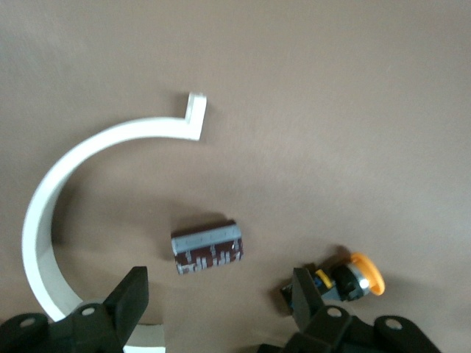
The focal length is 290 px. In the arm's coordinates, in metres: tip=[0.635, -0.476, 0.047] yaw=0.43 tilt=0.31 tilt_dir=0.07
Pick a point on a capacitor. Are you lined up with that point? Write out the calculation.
Capacitor: pixel (208, 246)
Spot straight below the gripper: (210, 265)
Error right in the picture ≈ -0.001 m
Error up in the picture ≈ 0.014 m
Picture right, in the arm's axes = (cos(yaw), sin(yaw)) = (cos(0.43), sin(0.43)) = (0.909, 0.417)
Picture up, in the arm's axes = (-sin(yaw), cos(yaw)) = (-0.417, 0.909)
Move = error right * picture right + error up * picture up = -0.001 * (0.909, 0.417) + 0.014 * (-0.417, 0.909) = (-0.007, 0.012) m
New position = tip + move = (0.635, -0.476) + (-0.007, 0.012) = (0.628, -0.464) m
Distance to move = sqrt((-0.007)^2 + 0.012^2) = 0.014 m
Lined up (within 0.02 m)? 0.014 < 0.02, so yes
